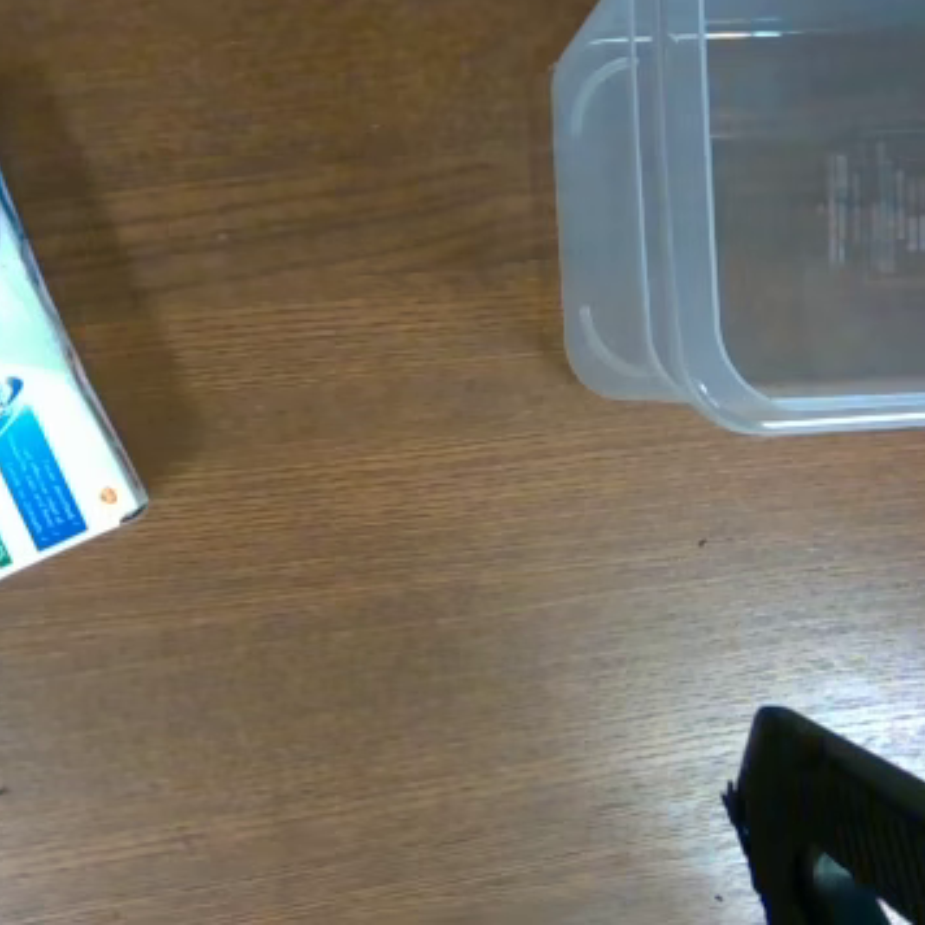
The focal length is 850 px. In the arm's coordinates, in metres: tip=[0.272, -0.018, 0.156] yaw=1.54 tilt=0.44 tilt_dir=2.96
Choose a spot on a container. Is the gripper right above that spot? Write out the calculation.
Container: pixel (863, 162)
Where the gripper would land: (297, 556)
Offset right in the picture ≈ 0.185 m
Offset up in the picture ≈ 0.130 m
Picture right, in the arm's axes = (cos(yaw), sin(yaw)) = (cos(1.54), sin(1.54)) = (0.031, 1.000)
Picture up, in the arm's axes = (-sin(yaw), cos(yaw)) = (-1.000, 0.031)
Move = offset right · picture right + offset up · picture up = 0.185 · (0.031, 1.000) + 0.130 · (-1.000, 0.031) = (-0.124, 0.189) m
Target = tip + move = (0.272, -0.018) + (-0.124, 0.189) = (0.148, 0.171) m
Length of the move = √((-0.124)² + 0.189²) = 0.226 m
Lined up (within 0.02 m)? 0.226 ≥ 0.02, so no
